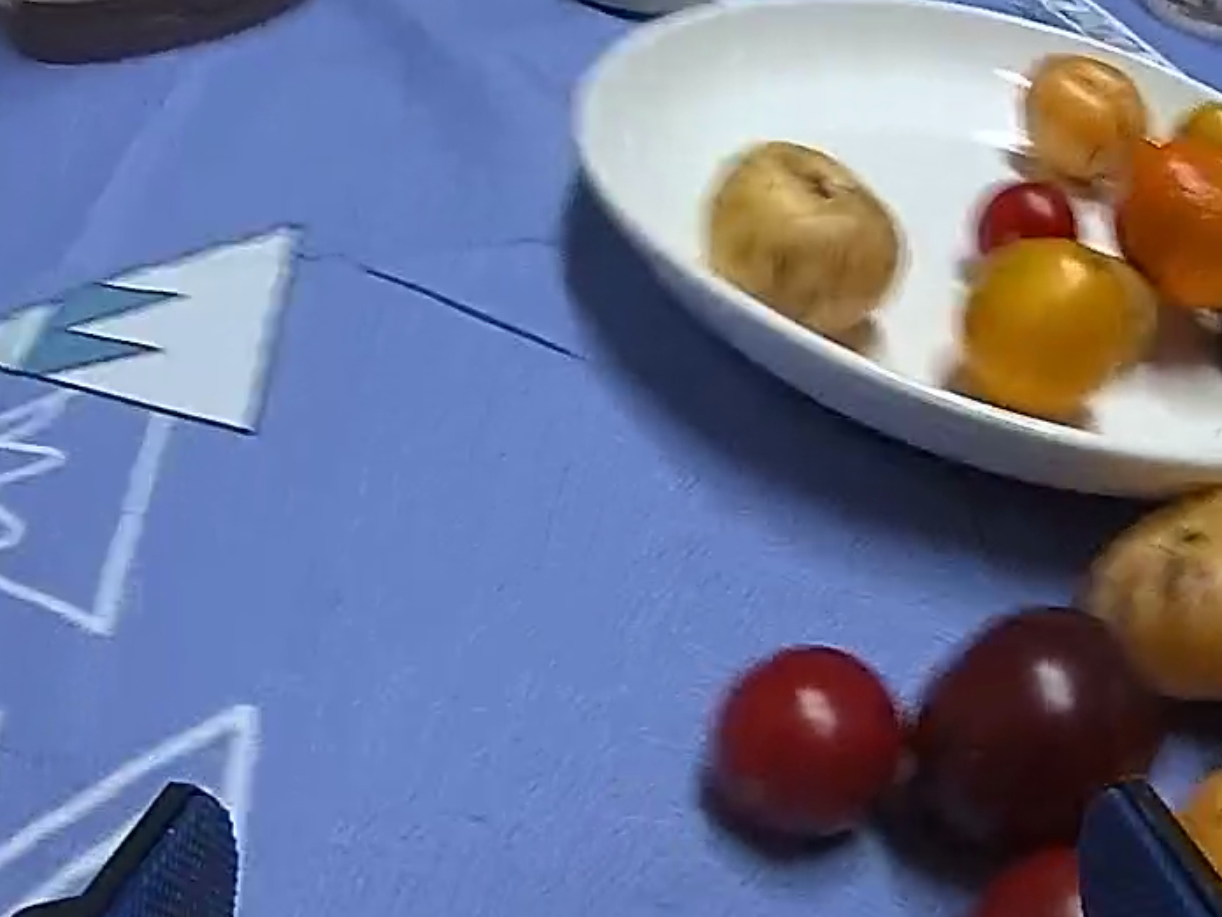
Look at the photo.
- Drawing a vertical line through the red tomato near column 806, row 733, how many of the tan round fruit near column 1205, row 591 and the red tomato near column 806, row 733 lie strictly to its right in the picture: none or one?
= one
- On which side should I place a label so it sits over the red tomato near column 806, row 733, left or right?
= right
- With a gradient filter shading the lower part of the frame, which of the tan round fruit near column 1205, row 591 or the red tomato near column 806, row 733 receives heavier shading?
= the red tomato
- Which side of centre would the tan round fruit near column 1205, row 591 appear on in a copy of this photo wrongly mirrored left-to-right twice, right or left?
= right
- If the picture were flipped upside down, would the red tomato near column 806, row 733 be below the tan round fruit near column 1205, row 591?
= no
